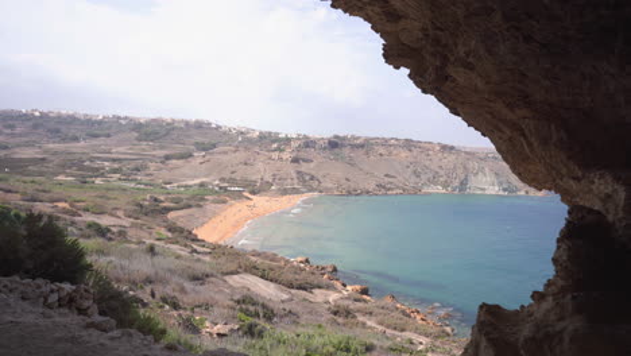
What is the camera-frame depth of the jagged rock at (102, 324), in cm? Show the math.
Opposite edges: (86, 321), (116, 327)
True span across the line of sight ≈ 38.1 cm
Apparent span = sqrt((116 - 86)^2 + (327 - 321)^2) = 31 px
Focal length ≈ 440 px
Distance from the camera = focal length * true span / apparent span = 440 * 38.1 / 31 = 540.8 cm
